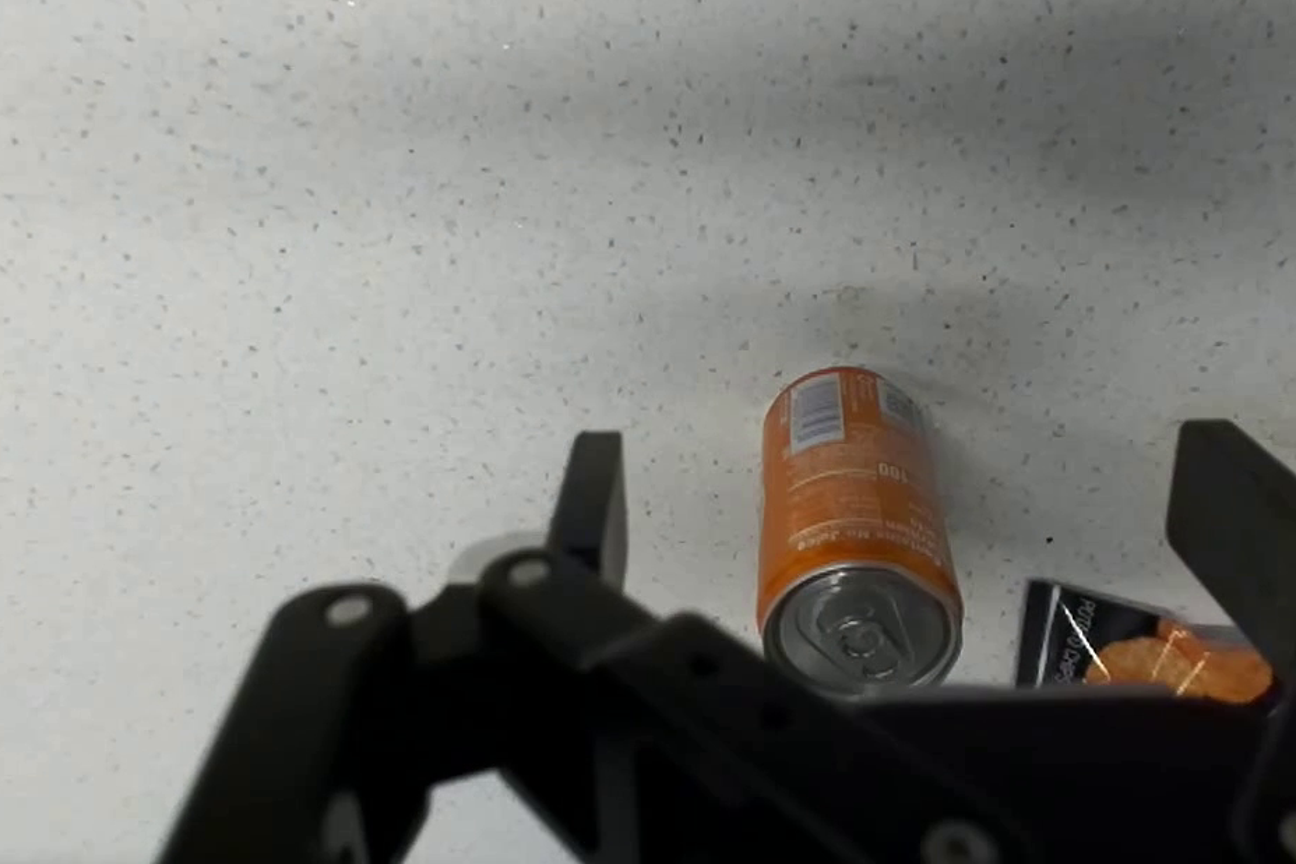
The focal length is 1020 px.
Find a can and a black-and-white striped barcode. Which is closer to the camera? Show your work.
Can: at (860, 603), depth ≈ 26.7 cm
Black-and-white striped barcode: at (817, 415), depth ≈ 32.5 cm
Comparison: 26.7 < 32.5
Answer: can
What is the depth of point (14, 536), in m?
0.41
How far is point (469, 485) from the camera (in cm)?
38.6
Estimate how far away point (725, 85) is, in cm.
30.7
